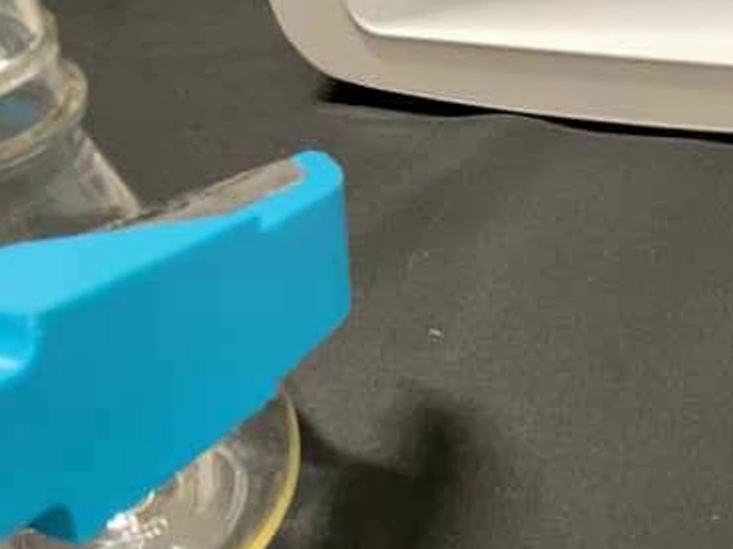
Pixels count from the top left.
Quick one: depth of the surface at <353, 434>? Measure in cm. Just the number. 22.4
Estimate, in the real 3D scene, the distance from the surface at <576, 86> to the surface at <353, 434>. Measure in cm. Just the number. 16.3
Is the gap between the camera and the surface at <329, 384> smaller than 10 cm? No
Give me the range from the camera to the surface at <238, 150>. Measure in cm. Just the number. 32.7
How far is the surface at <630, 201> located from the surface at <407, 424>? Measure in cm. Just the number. 12.0
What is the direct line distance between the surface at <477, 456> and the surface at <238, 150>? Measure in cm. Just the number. 16.2
